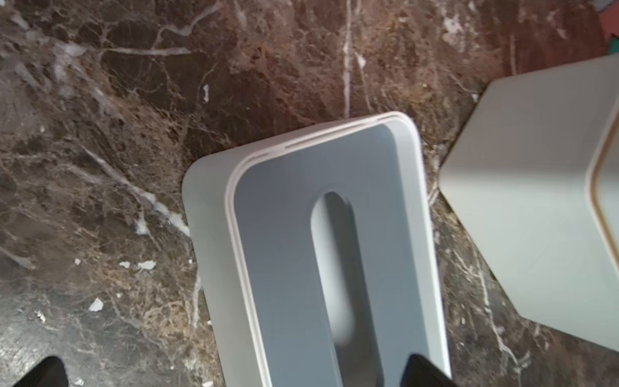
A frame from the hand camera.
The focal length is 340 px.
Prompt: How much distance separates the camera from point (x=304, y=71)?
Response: 23.2 centimeters

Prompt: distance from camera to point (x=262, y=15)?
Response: 20.9 centimeters

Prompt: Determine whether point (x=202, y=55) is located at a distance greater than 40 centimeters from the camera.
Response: No

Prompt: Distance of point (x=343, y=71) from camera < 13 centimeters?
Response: No

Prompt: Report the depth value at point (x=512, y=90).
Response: 33.9 centimeters

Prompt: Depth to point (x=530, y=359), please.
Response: 44.5 centimeters

